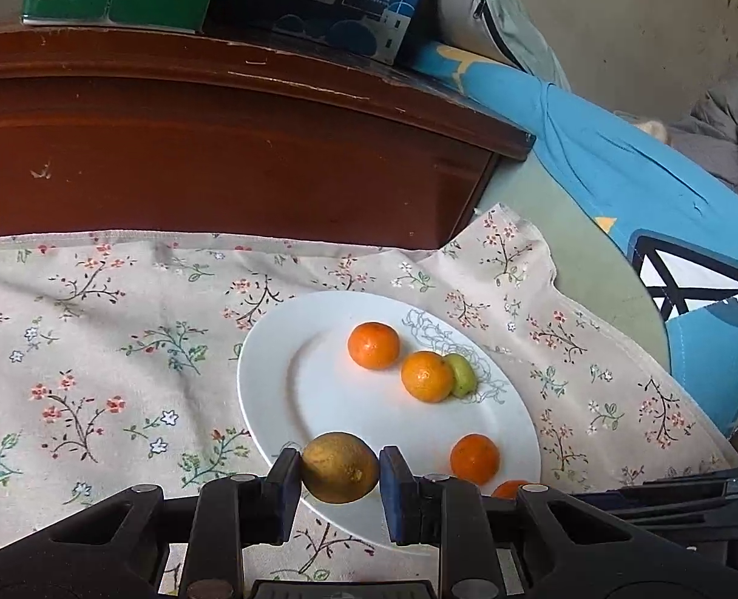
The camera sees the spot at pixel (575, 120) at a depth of 359 millimetres.
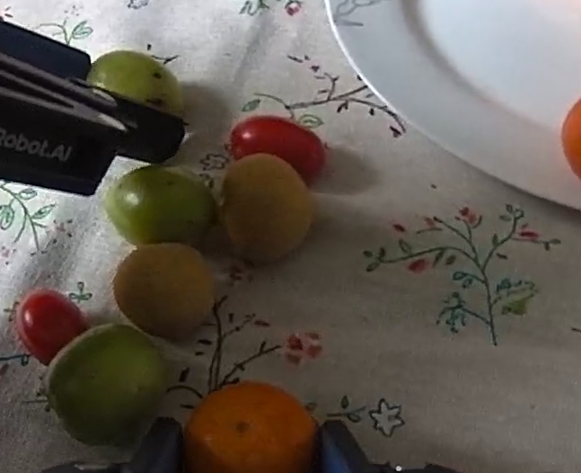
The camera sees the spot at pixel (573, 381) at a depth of 170 millimetres.
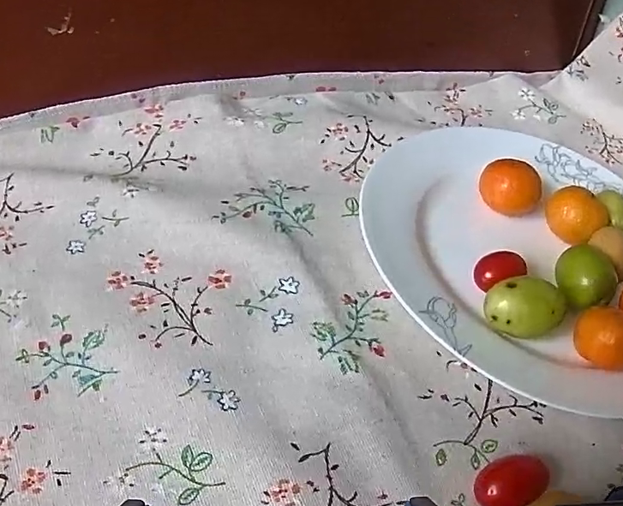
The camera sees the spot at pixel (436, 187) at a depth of 342 millimetres.
